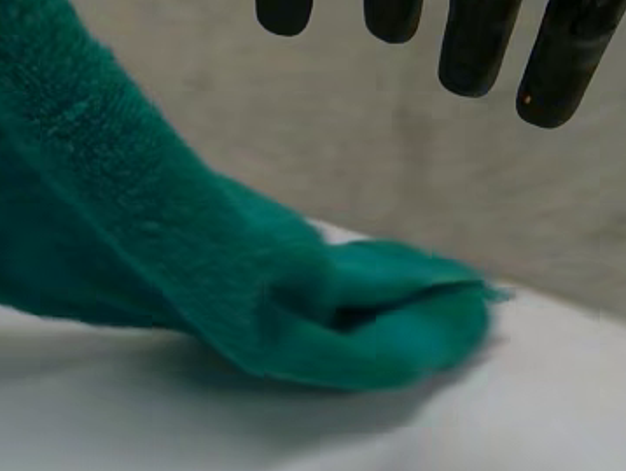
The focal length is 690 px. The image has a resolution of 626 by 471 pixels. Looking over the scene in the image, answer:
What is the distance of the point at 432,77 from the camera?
1.976 ft

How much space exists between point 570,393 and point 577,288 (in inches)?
5.39

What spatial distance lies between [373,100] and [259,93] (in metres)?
0.122

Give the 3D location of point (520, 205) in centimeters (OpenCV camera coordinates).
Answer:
(16.9, -2.4, 58.5)

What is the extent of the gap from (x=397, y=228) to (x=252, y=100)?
0.637ft

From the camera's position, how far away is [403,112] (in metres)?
0.620

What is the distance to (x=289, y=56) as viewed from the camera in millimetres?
664

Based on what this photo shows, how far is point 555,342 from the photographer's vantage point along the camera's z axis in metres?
0.520

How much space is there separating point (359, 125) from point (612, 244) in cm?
23.6

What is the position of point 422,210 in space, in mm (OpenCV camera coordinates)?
(96, -21, 627)

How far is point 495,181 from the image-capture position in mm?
591

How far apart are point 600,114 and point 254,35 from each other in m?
0.322

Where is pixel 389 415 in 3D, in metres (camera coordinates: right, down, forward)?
(0.043, 0.103, 0.391)

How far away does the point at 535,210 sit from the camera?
580mm

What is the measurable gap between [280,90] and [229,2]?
10.2 cm

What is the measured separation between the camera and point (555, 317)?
0.554 metres

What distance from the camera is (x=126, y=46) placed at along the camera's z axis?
0.761 meters

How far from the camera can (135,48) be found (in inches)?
29.74
